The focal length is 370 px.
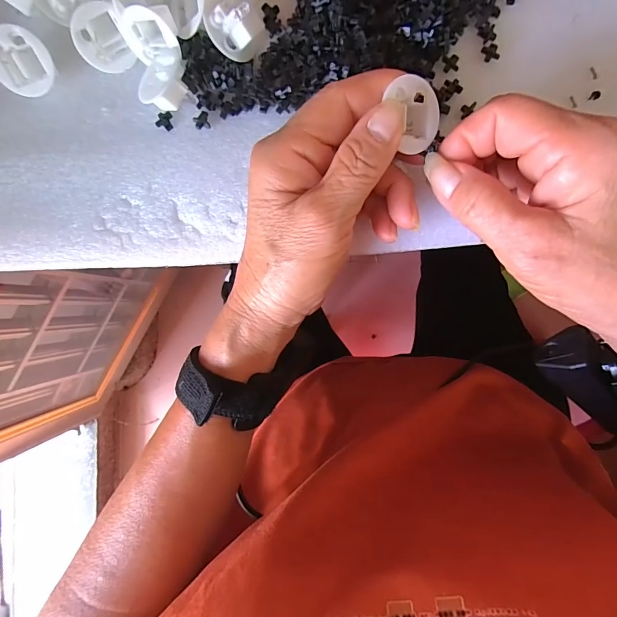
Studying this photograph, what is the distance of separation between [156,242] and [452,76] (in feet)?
0.66

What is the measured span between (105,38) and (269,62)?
0.305ft

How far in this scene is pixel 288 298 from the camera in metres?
0.18

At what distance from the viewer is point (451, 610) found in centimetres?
13.5

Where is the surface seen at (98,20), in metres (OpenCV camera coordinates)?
(-0.115, -0.158, 0.208)

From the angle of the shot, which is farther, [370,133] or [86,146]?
[86,146]

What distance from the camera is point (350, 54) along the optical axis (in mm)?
205

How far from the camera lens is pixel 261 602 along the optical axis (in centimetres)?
14.9

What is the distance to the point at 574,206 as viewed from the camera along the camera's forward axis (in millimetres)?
145

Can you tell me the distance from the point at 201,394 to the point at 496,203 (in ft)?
0.53

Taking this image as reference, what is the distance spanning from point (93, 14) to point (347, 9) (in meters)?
0.14

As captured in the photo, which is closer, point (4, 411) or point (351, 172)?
point (351, 172)

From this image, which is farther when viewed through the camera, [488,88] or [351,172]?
[488,88]

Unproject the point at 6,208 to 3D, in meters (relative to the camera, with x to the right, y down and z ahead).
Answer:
(-0.183, -0.061, 0.230)

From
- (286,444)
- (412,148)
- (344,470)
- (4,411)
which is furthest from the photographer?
(4,411)

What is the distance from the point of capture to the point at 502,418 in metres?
0.27

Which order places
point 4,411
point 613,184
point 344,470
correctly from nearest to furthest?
point 613,184 < point 344,470 < point 4,411

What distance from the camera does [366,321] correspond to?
3.237ft

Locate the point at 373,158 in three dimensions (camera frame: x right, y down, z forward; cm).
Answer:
(2.8, -6.5, 16.0)

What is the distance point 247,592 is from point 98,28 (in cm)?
29.5

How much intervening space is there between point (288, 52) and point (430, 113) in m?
0.10

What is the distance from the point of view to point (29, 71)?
217 millimetres

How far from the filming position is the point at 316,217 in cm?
16.0
